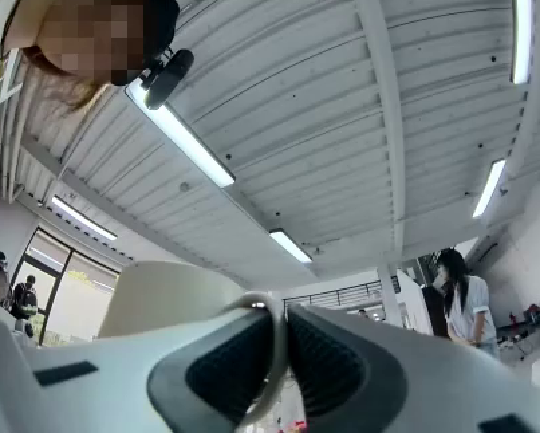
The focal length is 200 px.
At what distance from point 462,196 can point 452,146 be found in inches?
52.81

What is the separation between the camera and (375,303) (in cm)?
356.9

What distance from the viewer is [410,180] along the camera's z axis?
2411mm

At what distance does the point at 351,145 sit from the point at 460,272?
1603mm

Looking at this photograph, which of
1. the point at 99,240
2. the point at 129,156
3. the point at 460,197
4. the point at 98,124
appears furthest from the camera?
the point at 99,240

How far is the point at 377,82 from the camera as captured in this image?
1471 mm

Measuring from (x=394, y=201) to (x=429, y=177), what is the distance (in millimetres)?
610

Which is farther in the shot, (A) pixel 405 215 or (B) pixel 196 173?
(A) pixel 405 215

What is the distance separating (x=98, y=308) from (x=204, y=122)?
5.096 m

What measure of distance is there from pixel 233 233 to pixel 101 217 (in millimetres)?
2555

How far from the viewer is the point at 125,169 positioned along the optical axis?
2315 mm

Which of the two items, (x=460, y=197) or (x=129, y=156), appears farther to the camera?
(x=460, y=197)

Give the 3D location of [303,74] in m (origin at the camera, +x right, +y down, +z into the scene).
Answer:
(0.279, -1.207, 1.481)

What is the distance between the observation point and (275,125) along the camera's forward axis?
188.7 cm

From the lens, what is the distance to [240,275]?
5.016 m

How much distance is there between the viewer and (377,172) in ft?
7.641

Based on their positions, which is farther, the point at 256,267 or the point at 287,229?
the point at 256,267

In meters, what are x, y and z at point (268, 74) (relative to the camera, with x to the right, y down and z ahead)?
(-0.018, -1.203, 1.492)

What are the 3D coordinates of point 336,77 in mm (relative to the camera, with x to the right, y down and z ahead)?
(576, -1206, 1479)

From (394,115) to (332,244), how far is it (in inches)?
107.03

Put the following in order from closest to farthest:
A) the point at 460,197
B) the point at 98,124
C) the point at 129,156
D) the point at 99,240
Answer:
the point at 98,124 → the point at 129,156 → the point at 460,197 → the point at 99,240

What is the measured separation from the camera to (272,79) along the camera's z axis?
1527 mm

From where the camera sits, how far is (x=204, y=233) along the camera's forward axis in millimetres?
3488
